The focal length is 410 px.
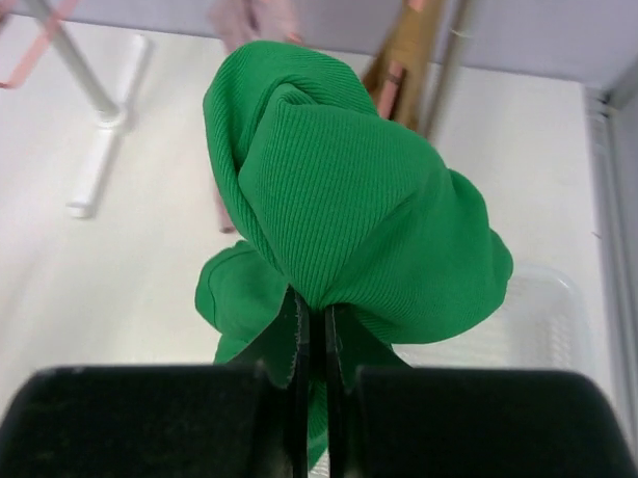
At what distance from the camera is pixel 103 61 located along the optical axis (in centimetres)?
75.3

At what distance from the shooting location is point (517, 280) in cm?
47.6

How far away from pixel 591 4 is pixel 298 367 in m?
0.764

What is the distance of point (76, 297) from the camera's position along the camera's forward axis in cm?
57.1

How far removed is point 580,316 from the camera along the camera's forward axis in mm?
443

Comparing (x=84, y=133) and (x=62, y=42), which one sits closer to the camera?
(x=62, y=42)

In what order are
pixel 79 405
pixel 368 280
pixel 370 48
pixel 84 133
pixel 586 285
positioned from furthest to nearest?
pixel 370 48, pixel 84 133, pixel 586 285, pixel 368 280, pixel 79 405

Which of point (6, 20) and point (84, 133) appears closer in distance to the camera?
point (84, 133)

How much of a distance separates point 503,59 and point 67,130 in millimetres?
766

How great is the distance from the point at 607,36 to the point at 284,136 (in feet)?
2.489

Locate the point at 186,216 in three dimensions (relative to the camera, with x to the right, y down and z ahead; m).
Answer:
(-0.201, -0.034, 0.620)

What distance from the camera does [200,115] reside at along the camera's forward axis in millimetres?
698

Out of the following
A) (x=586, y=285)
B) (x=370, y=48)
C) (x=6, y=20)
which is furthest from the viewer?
(x=6, y=20)

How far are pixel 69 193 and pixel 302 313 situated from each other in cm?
66.2

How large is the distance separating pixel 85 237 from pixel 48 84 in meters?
0.332

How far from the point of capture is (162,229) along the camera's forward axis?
613 mm

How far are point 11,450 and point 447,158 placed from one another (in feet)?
2.230

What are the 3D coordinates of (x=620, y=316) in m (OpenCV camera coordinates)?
(0.425, 0.109, 0.561)

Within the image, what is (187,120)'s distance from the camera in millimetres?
696

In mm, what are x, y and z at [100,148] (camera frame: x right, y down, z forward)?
(-350, -145, 651)

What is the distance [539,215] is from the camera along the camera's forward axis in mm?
613

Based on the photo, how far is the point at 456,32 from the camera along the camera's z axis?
40.7cm

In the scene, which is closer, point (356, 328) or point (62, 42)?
point (356, 328)
